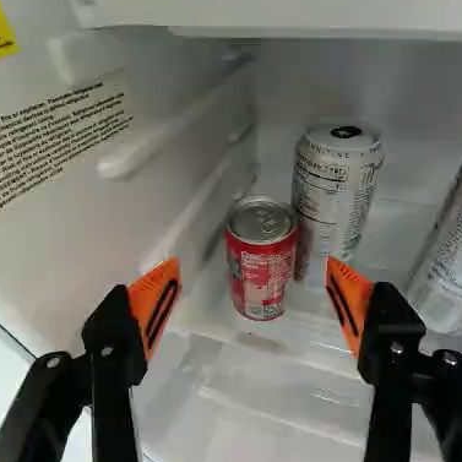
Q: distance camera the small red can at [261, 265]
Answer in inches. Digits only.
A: 8.7
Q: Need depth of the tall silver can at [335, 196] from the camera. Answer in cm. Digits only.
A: 21.6
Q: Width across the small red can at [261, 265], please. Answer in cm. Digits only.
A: 5.3
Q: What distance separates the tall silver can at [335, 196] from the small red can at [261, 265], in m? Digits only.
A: 0.075
